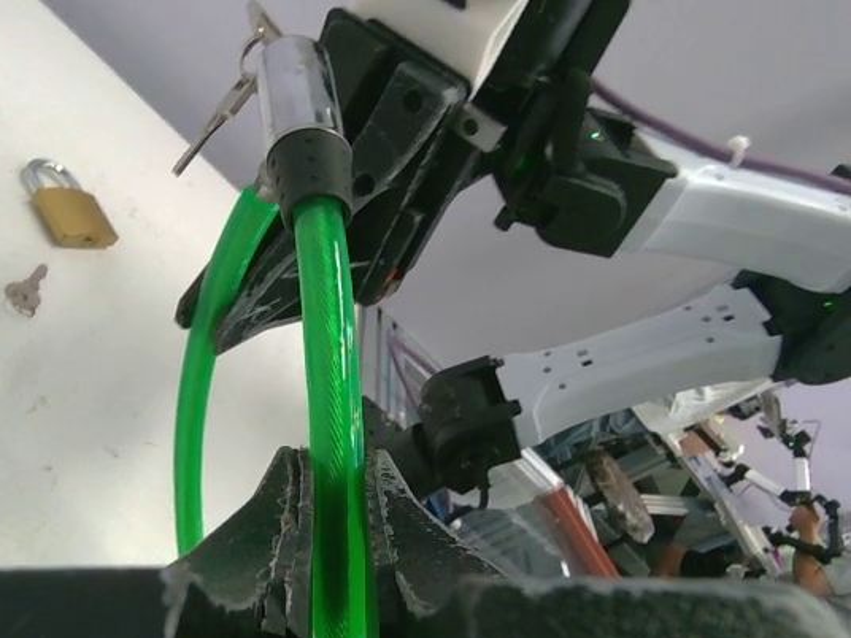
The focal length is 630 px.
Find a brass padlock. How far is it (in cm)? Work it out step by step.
Location: (72, 205)
Edge pixels: (36, 159), (92, 248)
Size in the image = √((92 - 36)² + (248 - 159)²) = 105 px
Real size ≈ 7.6 cm
Distance = focal length × real size / size in the image = 630 × 7.6 / 105 = 45.6 cm
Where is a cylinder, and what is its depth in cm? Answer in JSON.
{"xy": [291, 88], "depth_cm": 15.4}
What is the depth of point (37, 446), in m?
0.33
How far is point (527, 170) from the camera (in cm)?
31.7
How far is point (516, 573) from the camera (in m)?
0.70
